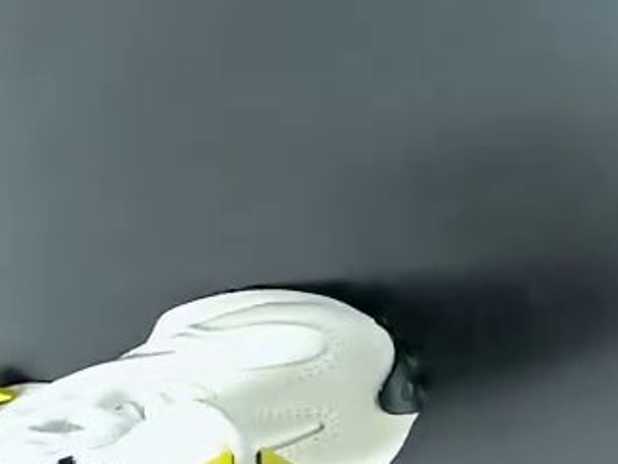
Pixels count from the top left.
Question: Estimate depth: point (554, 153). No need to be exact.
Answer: 15 cm.

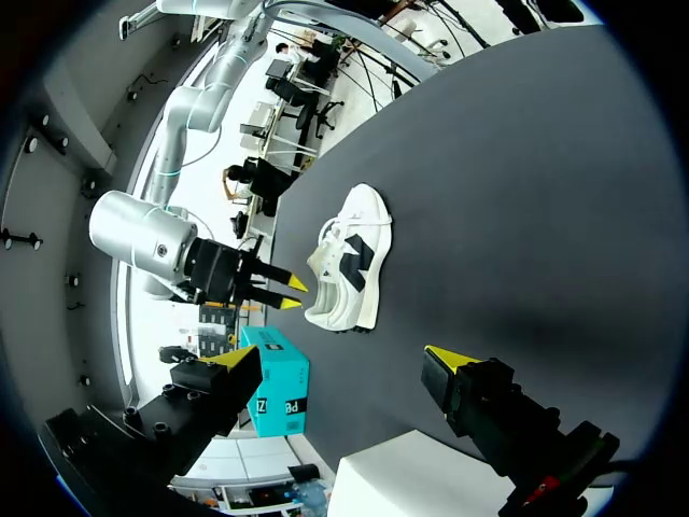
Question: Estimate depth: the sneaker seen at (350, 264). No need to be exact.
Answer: 39 cm.

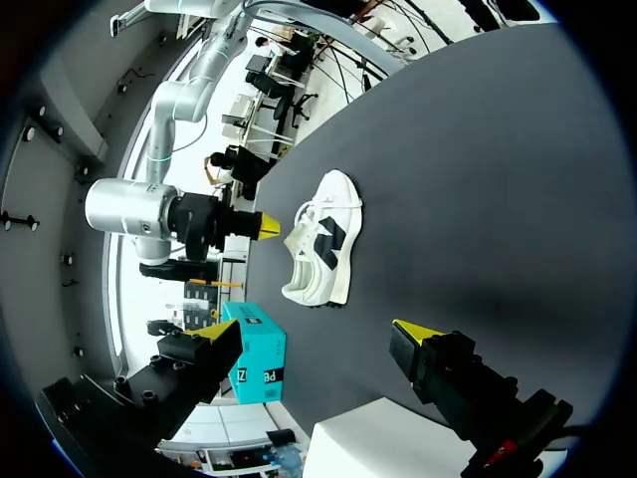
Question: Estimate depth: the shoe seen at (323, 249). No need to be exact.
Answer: 38 cm.

